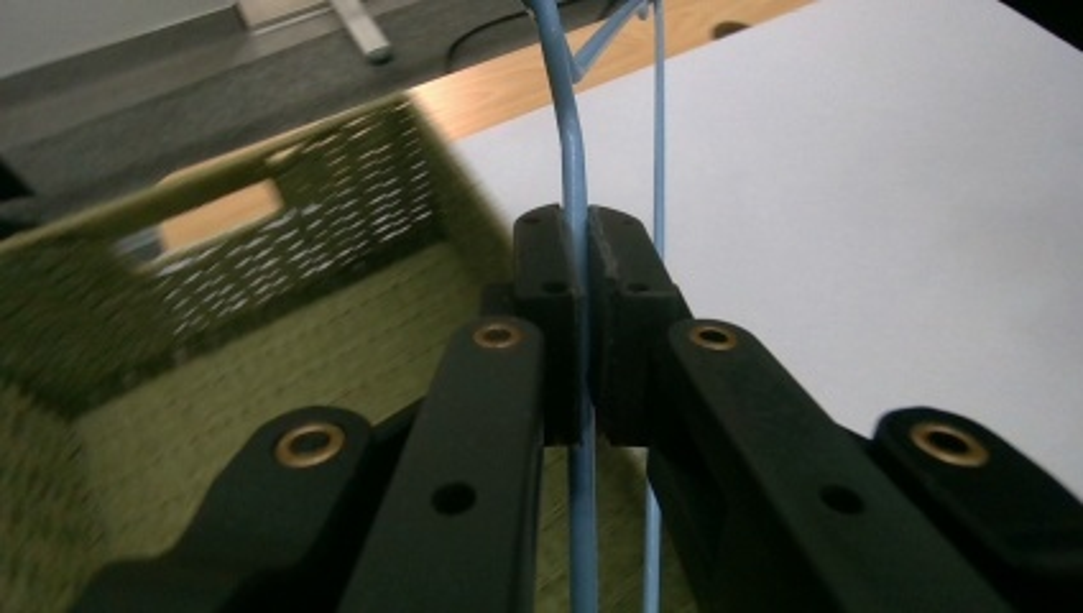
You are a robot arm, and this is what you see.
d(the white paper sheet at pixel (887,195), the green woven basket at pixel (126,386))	543 mm
